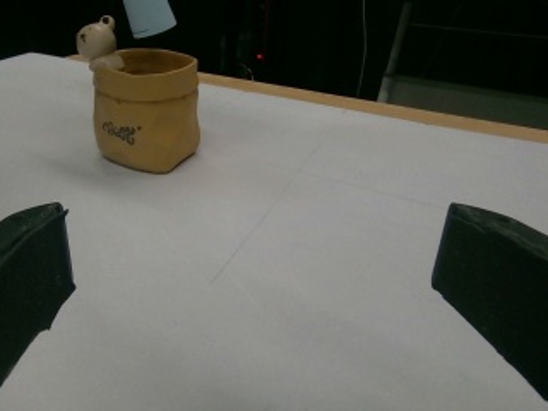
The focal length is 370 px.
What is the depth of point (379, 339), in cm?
16.8
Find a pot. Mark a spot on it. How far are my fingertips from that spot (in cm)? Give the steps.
Where the fingertips would meet: at (249, 227), depth ≈ 11.2 cm
Pot: at (146, 112), depth ≈ 25.9 cm
Ahead = object depth - fingertip depth = 25.9 - 11.2 = 14.7 cm
Right of the fingertips ≈ -6.0 cm
Down from the fingertips ≈ -7.1 cm
Total distance = √(ahead² + right² + down²) = √(14.7² + (-6.0)² + (-7.1)²) = 17.4 cm
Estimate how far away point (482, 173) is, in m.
0.29
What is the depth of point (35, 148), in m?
0.33
